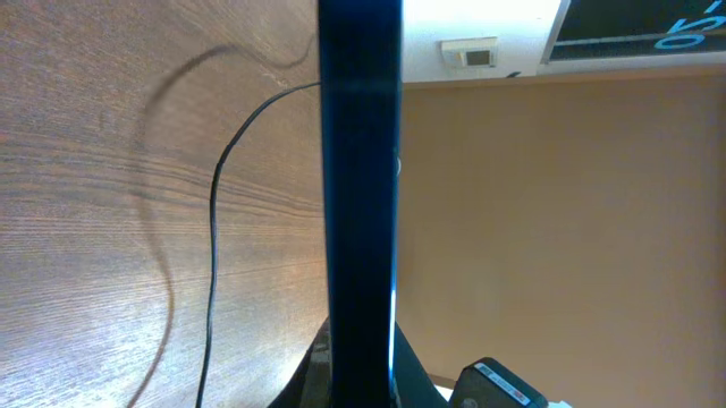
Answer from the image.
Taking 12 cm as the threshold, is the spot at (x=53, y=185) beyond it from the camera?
Yes
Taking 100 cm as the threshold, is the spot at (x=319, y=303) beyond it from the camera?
No
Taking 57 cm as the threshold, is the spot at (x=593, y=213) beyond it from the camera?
Yes
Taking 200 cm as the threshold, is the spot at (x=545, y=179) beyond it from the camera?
No
